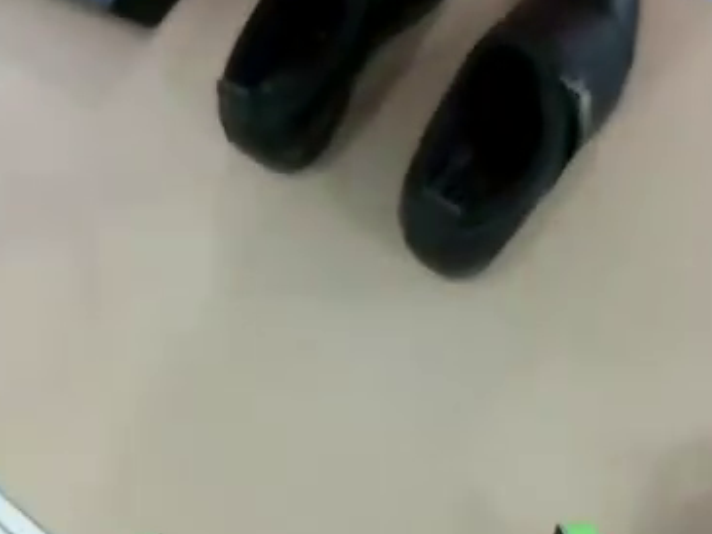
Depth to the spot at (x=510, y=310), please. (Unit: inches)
17.5 inches
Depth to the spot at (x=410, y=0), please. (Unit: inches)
17.9 inches
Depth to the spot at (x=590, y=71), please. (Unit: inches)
15.5 inches
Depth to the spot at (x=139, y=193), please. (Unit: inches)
19.9 inches
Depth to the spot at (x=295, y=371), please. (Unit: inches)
18.1 inches
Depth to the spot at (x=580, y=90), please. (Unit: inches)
15.1 inches
